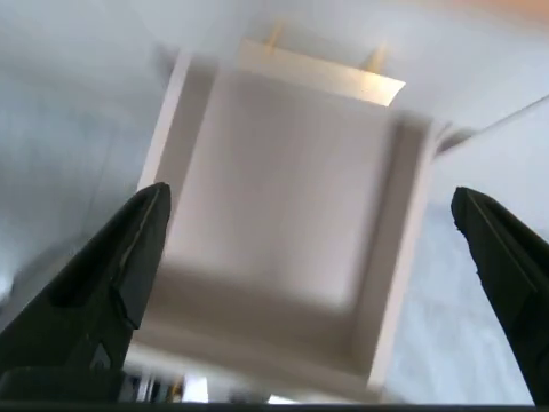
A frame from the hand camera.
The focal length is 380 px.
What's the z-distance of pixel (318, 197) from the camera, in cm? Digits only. 60.4
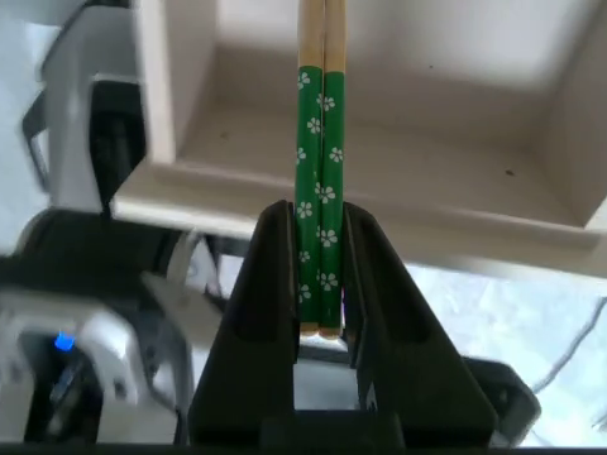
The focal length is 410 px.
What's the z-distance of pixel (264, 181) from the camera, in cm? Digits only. 32.1
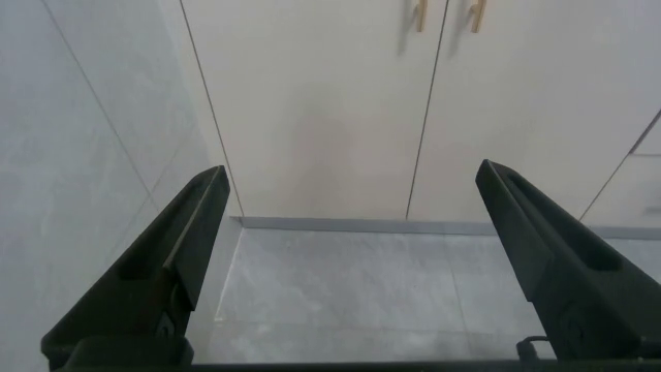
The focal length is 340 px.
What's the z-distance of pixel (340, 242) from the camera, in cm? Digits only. 87.1
